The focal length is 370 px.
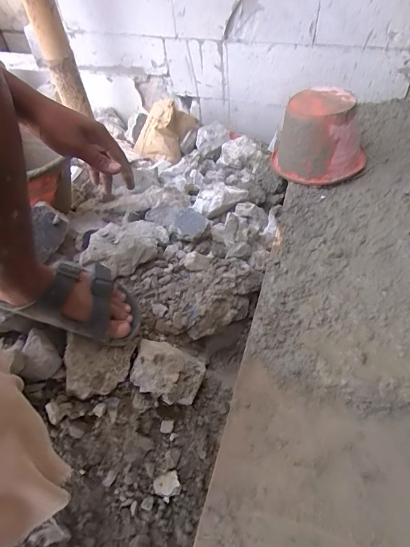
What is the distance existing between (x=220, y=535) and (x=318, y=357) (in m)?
0.316

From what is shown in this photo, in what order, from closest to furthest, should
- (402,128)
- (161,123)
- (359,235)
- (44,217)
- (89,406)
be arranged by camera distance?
(89,406)
(44,217)
(359,235)
(402,128)
(161,123)

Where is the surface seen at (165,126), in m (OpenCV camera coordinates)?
(-0.138, -0.511, 1.294)

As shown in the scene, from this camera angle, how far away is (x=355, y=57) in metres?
1.172

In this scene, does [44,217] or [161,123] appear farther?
[161,123]

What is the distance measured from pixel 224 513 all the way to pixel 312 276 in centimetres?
46.4

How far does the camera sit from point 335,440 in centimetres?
58.6

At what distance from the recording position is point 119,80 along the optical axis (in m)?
1.527

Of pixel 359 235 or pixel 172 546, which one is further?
pixel 359 235

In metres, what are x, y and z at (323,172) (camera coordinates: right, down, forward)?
(0.292, -0.250, 0.921)

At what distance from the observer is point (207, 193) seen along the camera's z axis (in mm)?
930

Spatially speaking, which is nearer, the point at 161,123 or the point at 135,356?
the point at 135,356

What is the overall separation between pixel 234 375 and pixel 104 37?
1353 mm

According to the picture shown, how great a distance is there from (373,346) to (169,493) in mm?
425

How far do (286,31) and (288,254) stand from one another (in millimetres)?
828

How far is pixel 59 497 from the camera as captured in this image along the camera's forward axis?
23.8 centimetres

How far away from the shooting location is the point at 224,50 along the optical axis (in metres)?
1.298

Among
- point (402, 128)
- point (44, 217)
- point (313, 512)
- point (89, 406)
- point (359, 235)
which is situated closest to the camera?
point (313, 512)

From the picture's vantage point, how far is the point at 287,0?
1.109m

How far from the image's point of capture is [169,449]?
0.620 metres

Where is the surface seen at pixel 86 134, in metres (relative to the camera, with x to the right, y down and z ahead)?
(-0.153, -0.180, 0.482)

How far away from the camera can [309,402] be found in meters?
0.621

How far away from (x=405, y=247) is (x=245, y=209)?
1.213 feet
